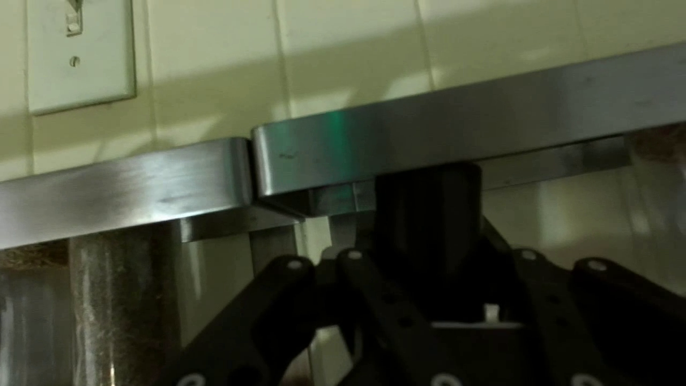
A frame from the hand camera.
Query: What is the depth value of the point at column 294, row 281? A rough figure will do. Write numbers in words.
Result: Eleven centimetres.
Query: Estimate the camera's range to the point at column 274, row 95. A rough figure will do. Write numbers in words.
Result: Twenty-four centimetres.
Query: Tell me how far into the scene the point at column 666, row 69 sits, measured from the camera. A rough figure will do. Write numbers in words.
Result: Twelve centimetres.
